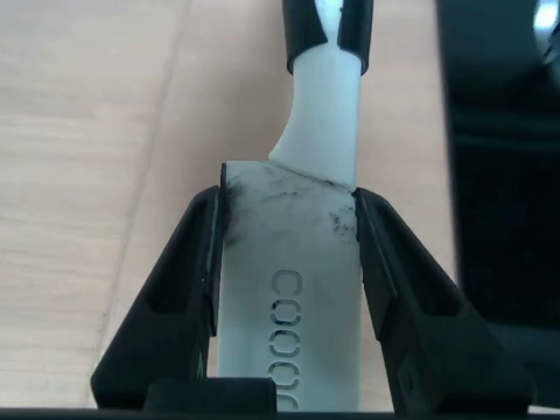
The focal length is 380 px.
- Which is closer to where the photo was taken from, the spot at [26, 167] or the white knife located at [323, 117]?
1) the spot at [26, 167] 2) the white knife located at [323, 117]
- 2
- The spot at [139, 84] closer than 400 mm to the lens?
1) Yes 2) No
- 1
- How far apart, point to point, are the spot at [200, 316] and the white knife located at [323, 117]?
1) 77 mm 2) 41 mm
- 1
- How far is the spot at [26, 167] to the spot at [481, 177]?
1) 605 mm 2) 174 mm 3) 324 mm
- 3
